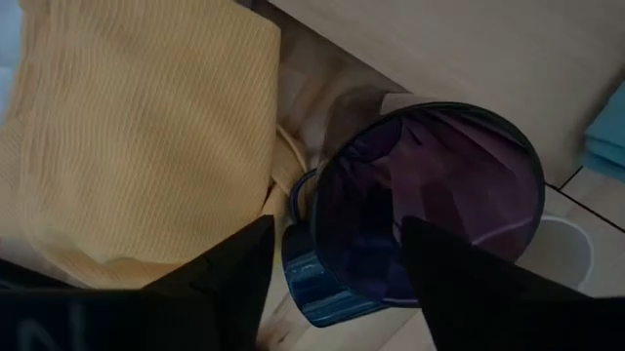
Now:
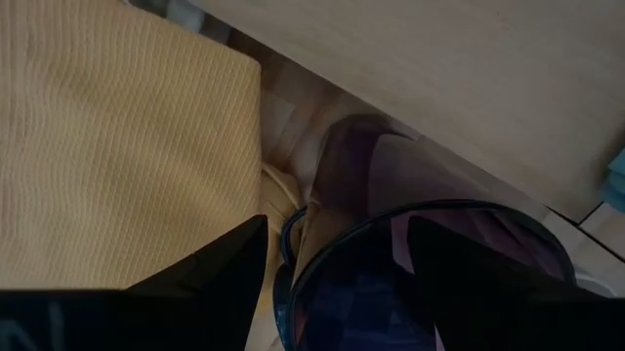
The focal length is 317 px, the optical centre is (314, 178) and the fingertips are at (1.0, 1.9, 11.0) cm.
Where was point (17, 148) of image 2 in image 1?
[62, 95]
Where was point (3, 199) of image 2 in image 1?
[45, 143]
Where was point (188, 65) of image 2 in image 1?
[219, 25]
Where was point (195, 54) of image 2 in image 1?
[226, 16]
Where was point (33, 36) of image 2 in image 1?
out of view
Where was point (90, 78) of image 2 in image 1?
[132, 32]
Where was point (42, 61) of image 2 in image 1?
[92, 16]
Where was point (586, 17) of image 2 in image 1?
out of view
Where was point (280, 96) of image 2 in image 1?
[294, 67]
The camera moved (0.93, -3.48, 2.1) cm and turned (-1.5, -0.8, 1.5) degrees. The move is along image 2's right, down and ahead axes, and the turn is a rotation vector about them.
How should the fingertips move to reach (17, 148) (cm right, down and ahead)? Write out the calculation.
In image 1: (62, 95)
Lens distortion: small
Corrected for the turn = (62, 95) rotated by (1.5, 0.8, -1.5) degrees = (65, 94)
Shift in y = 94 - 148 = -54 px
Pixels from centre = 94 - 178 = -84 px
Depth = (focal length × move down - pixels from centre × move ahead) / shift = (317 × (-3.48) - (-84) × 2.1) / (-54) = (-1103.16 - (-176.4)) / (-54) = -926.76 / (-54) = 17.2 cm
Right of the camera ≈ -16.4 cm
Down from the camera ≈ -1.6 cm
From the fingertips = (right, down, depth) - fingertips = (-16.4, -1.6, 17.2) - (1.0, 1.9, 11.0) = (-17.4, -3.5, 6.2) cm
Between the fingers? no
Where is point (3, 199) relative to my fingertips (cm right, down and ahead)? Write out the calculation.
In image 1: (45, 143)
Lens distortion: small
Corrected for the turn = (45, 143) rotated by (1.5, 0.8, -1.5) degrees = (51, 142)
Shift in y = 142 - 199 = -57 px
Pixels from centre = 142 - 178 = -36 px
Depth = (focal length × move down - pixels from centre × move ahead) / shift = (317 × (-3.48) - (-36) × 2.1) / (-57) = (-1103.16 - (-75.6)) / (-57) = -1027.56 / (-57) = 18.0 cm
Right of the camera ≈ -17.9 cm
Down from the camera ≈ 1.2 cm
From the fingertips = (right, down, depth) - fingertips = (-17.9, 1.2, 18.0) - (1.0, 1.9, 11.0) = (-18.9, -0.7, 7.0) cm
Between the fingers? no
